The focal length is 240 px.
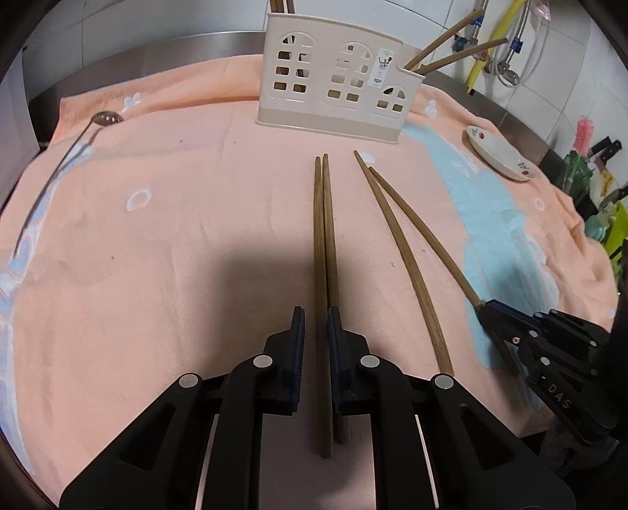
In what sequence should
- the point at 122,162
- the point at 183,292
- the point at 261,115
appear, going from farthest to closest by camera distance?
the point at 261,115
the point at 122,162
the point at 183,292

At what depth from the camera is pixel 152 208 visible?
156mm

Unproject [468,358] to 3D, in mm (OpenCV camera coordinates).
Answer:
(105, 73, 132)

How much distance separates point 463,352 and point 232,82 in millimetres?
411

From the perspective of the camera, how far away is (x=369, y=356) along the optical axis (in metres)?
0.080

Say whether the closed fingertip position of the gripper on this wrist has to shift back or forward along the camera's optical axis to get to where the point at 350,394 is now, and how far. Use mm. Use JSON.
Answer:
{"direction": "back", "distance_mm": 65}

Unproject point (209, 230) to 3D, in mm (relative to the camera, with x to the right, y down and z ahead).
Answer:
(-73, -16, 154)

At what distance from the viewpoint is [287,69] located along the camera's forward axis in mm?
206

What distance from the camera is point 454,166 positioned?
0.996ft

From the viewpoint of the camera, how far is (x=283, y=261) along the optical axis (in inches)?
5.98

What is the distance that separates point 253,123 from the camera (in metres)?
0.256

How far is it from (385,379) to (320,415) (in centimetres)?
5.7

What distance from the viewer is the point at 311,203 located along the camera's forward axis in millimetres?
188

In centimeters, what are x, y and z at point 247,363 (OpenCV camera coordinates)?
(-2.2, 3.5, 6.9)

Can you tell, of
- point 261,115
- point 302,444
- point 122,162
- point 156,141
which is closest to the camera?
point 302,444

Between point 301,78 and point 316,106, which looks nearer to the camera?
point 301,78

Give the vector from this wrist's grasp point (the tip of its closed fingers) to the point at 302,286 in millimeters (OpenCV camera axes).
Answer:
(-8, -15, 13)

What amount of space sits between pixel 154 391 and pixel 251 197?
151mm

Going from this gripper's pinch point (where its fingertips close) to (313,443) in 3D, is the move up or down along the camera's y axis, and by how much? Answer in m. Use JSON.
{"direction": "down", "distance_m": 0.059}

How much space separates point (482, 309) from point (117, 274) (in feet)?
0.859

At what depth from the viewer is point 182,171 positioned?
0.605 ft

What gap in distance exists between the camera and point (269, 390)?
2.49 inches

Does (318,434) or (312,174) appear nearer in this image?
(318,434)

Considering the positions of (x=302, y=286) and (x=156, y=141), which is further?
(x=156, y=141)

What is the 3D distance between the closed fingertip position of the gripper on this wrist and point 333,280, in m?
0.029

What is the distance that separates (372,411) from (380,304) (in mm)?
88

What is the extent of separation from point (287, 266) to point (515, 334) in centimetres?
16.6
